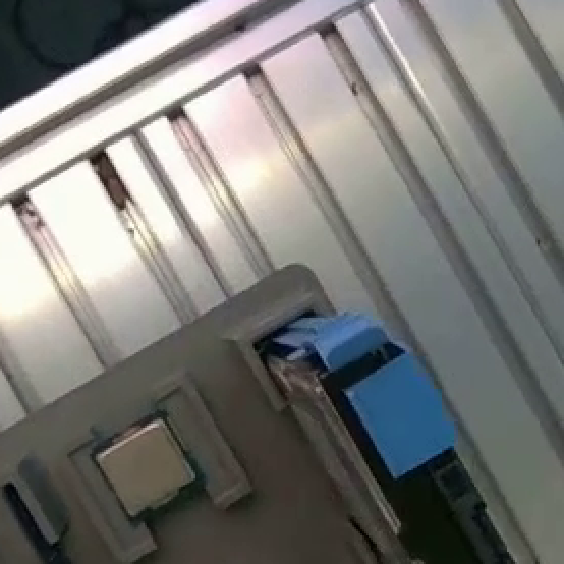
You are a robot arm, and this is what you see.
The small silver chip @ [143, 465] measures 0.033 meters across.
